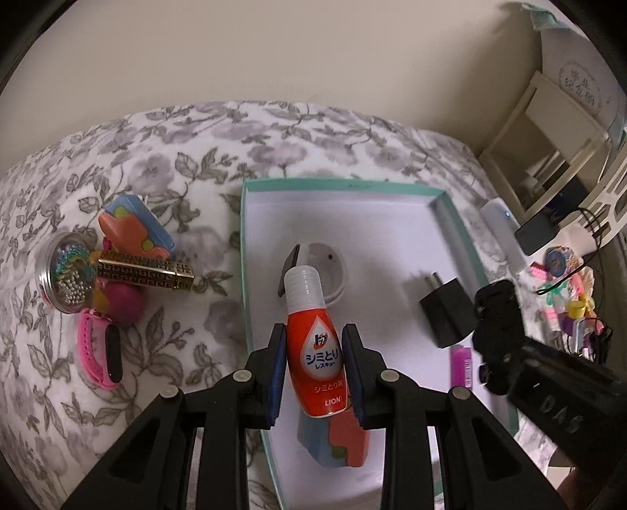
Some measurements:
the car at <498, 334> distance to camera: 4.4 inches
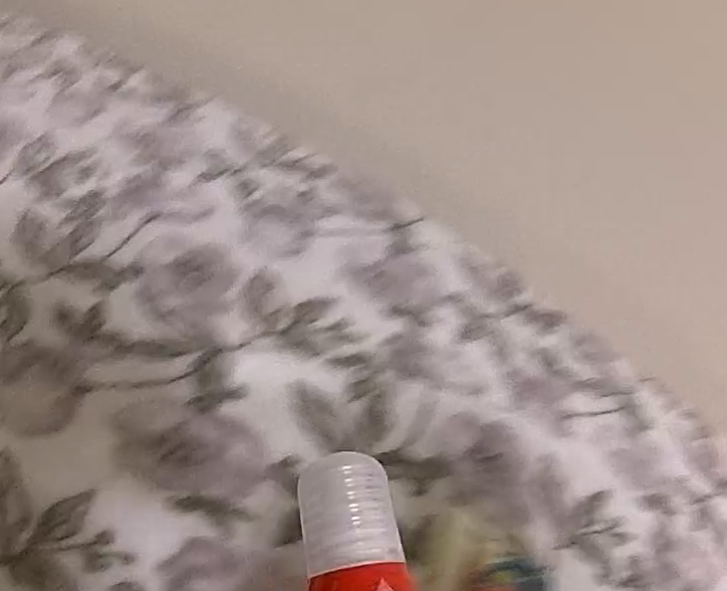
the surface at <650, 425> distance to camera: 16.8 inches
